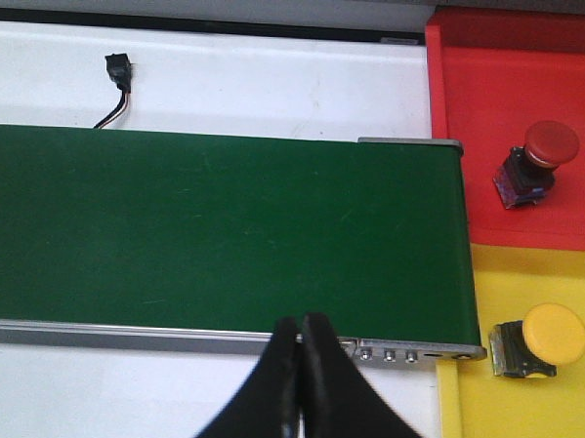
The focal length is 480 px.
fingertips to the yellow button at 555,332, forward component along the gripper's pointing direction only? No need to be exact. 0.16 metres
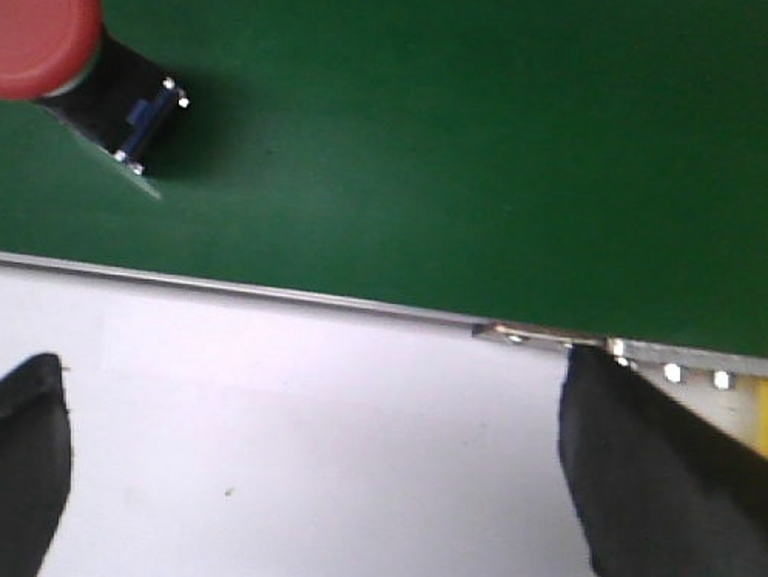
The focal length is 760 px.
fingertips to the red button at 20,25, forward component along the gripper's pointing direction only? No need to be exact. 0.07 metres
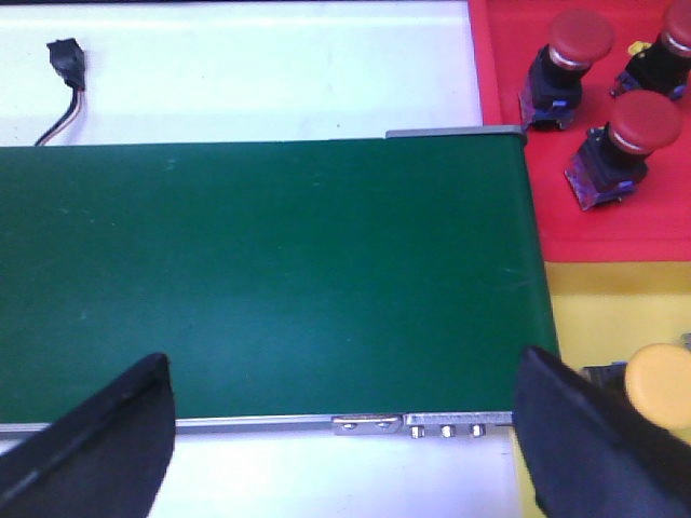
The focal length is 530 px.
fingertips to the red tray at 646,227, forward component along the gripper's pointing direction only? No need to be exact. 0.23 metres
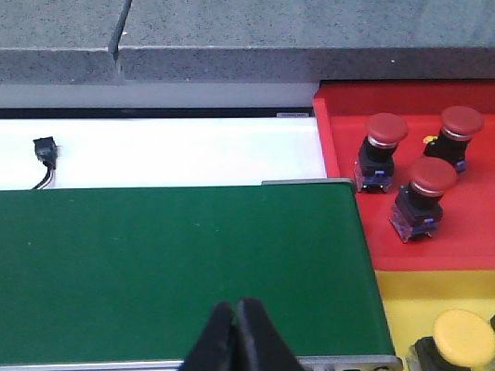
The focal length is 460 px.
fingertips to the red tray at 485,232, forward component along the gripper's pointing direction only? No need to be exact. 0.30 metres
